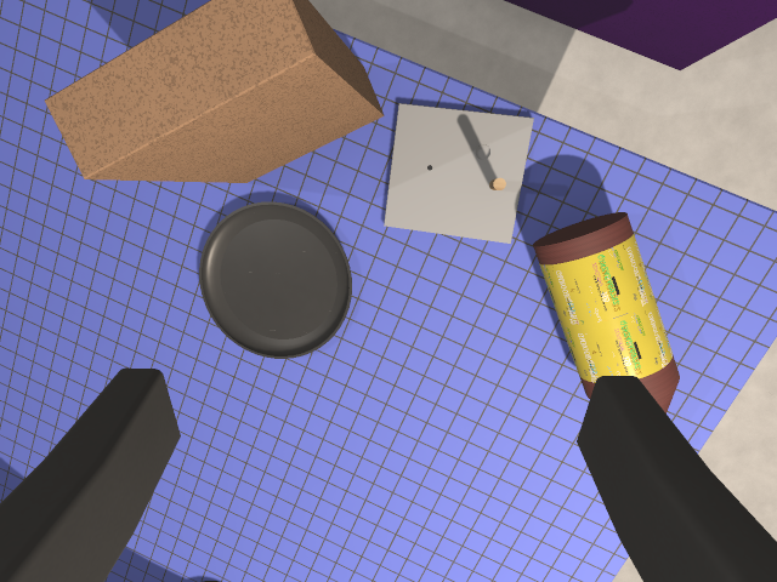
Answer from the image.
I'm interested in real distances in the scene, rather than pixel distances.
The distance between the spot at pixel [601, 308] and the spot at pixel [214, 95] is 11 in.
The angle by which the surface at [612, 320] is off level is 7°.
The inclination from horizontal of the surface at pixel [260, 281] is 0°.
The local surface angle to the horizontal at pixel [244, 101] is 90°.
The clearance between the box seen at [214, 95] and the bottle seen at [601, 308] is 6 in.
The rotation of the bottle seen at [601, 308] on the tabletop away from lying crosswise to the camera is 68°.
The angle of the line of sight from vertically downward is 15°.
